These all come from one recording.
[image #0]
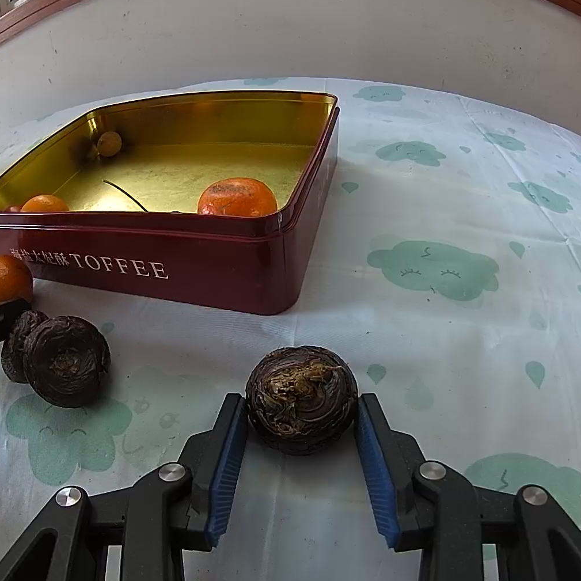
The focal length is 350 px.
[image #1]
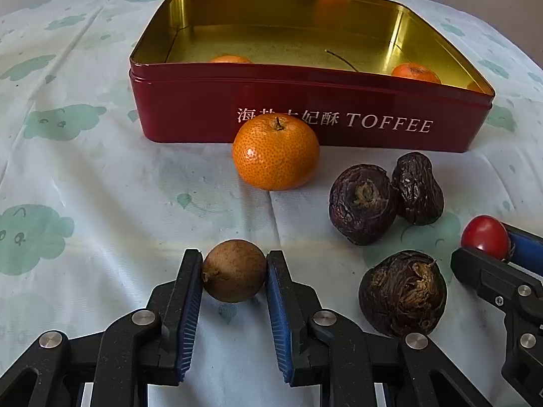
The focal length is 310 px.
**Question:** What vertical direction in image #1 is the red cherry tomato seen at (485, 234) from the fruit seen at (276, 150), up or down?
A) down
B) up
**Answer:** A)

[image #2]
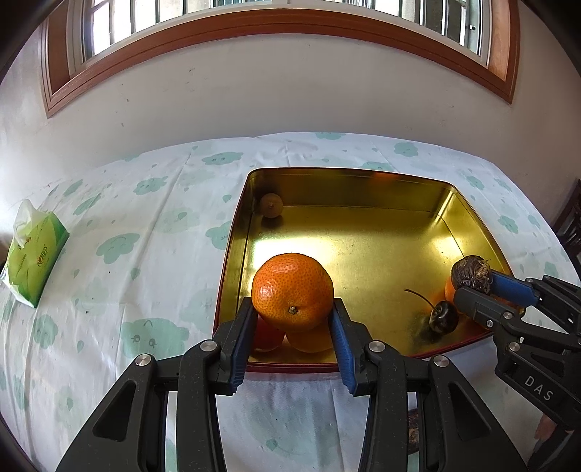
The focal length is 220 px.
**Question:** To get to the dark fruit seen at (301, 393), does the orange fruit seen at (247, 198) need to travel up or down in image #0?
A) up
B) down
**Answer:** B)

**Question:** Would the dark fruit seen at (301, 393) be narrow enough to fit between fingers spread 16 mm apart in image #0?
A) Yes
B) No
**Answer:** B)

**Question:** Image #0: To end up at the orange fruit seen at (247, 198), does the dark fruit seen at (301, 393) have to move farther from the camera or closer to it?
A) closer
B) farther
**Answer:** B)

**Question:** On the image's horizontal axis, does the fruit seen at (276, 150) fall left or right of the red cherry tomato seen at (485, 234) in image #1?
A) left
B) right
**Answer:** A)

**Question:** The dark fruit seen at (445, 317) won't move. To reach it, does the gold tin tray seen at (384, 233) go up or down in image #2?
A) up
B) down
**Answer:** B)

